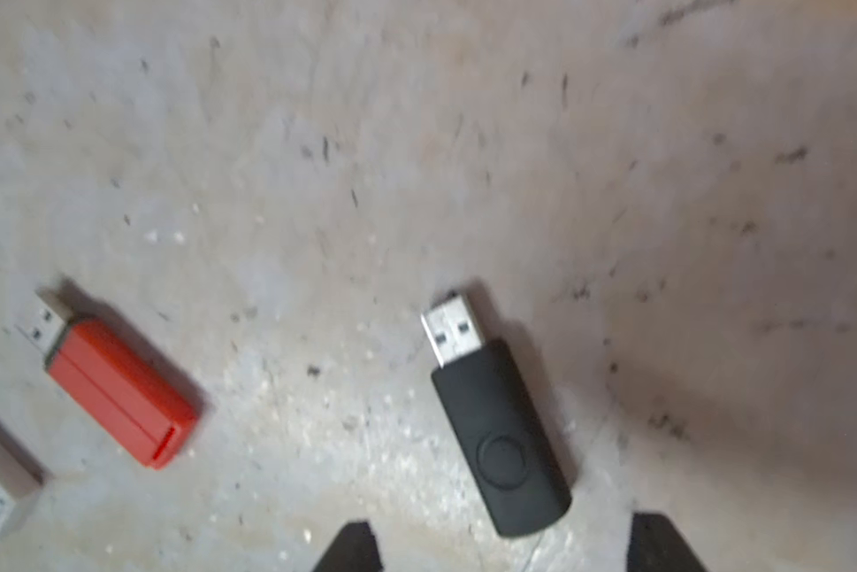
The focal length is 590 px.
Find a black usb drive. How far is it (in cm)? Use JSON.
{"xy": [477, 377], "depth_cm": 13.4}
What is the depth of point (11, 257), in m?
0.16
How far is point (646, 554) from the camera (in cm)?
8.8
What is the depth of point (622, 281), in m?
0.13
